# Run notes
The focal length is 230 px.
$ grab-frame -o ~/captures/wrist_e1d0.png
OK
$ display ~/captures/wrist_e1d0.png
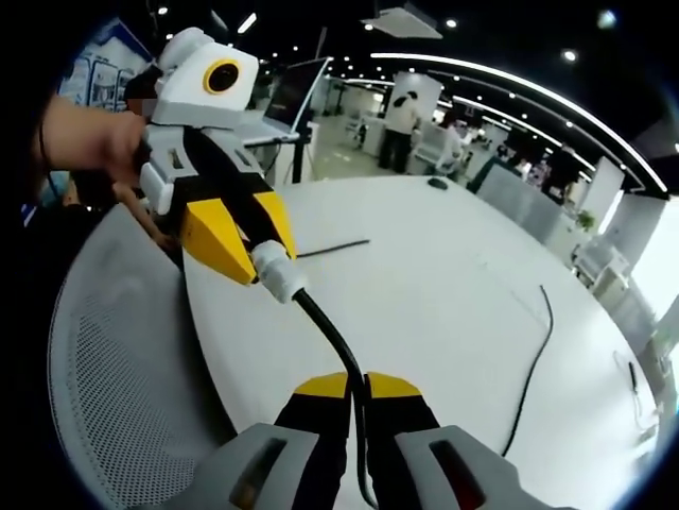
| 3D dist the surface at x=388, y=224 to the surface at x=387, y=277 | 192 mm |
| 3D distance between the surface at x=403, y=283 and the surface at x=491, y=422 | 283 mm |
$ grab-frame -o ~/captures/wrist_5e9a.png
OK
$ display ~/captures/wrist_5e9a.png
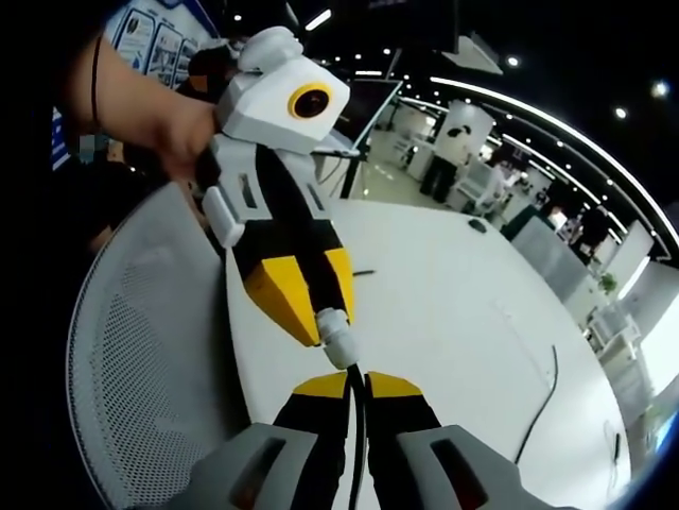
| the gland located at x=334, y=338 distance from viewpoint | 108 mm |
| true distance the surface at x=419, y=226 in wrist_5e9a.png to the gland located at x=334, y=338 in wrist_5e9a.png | 640 mm |
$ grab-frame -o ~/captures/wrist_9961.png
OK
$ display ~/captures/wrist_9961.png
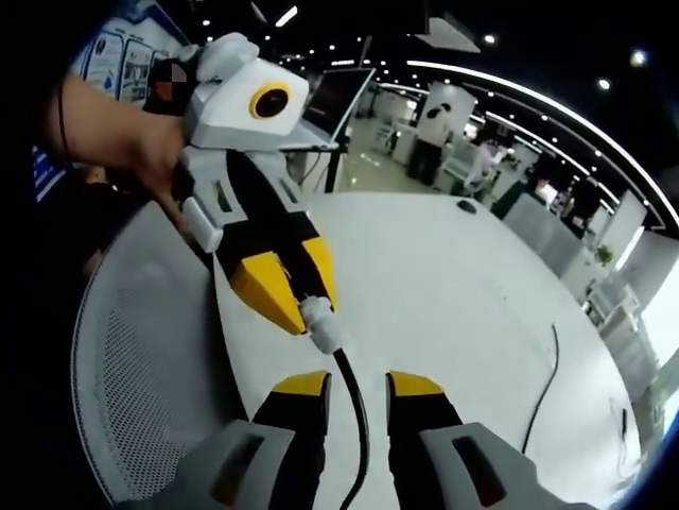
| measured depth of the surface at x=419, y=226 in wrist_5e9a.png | 684 mm |
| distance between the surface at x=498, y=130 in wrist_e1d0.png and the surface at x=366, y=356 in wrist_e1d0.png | 6124 mm |
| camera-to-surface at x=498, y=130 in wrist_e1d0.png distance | 3865 mm |
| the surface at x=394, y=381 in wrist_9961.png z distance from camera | 91 mm |
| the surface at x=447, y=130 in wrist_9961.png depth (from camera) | 2822 mm |
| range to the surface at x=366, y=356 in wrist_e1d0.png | 274 mm |
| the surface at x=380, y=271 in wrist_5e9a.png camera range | 458 mm |
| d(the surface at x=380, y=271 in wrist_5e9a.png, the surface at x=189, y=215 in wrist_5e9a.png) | 370 mm |
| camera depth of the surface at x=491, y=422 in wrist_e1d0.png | 208 mm |
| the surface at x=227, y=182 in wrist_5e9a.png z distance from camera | 99 mm |
